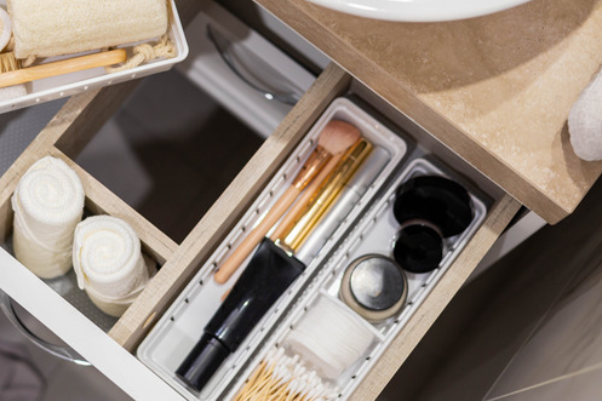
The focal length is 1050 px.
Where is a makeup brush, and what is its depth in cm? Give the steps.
Position in the image: (303, 178)
Endpoints: (216, 281), (350, 124)
Apparent size = √((350 - 216)² + (281 - 124)²) = 206 px
True size ≈ 18.8 cm
Depth = focal length · true size / apparent size = 1050 · 18.8 / 206 = 95.8 cm
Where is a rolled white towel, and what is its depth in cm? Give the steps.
Position in the image: (46, 216)
Endpoints: (41, 276), (51, 156)
Apparent size = √((51 - 41)² + (276 - 156)²) = 120 px
True size ≈ 10.4 cm
Depth = focal length · true size / apparent size = 1050 · 10.4 / 120 = 91.0 cm
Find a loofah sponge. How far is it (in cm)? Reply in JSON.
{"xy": [85, 1], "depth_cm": 85.2}
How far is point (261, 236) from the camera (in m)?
0.944
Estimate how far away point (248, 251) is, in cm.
93.7
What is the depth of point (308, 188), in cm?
95.3
